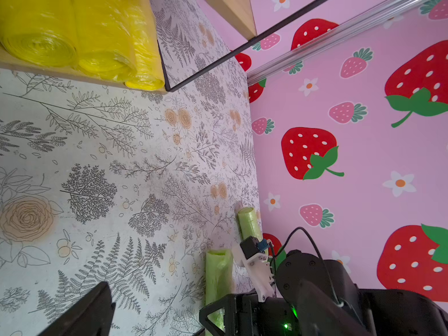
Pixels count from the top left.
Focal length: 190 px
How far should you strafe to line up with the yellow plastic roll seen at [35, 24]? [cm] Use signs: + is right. -13.8
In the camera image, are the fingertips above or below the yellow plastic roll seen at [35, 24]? below
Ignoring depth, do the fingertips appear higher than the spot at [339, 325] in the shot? yes
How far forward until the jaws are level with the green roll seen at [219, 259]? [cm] 18.5
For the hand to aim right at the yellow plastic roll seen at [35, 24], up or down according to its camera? up
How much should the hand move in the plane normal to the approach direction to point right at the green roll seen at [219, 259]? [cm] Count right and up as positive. [2.0, -18.8]
